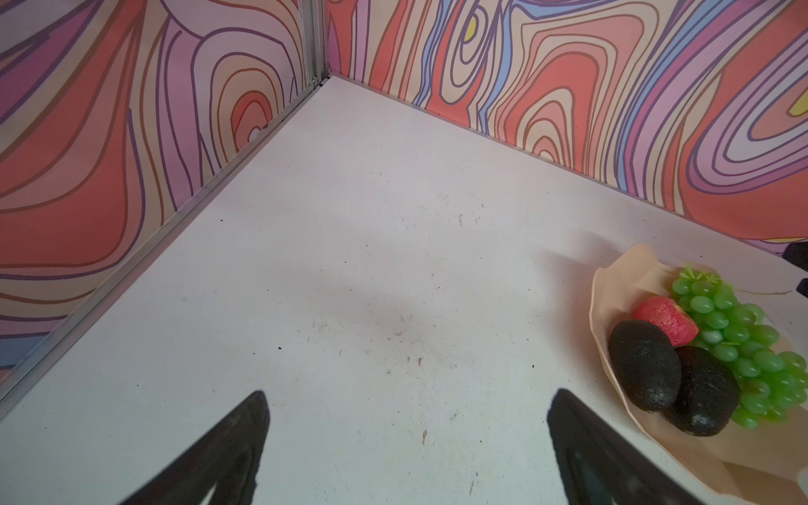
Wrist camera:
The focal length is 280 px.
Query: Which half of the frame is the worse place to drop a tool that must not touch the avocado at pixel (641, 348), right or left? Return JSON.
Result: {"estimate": "right"}
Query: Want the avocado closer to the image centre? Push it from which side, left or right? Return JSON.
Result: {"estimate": "right"}
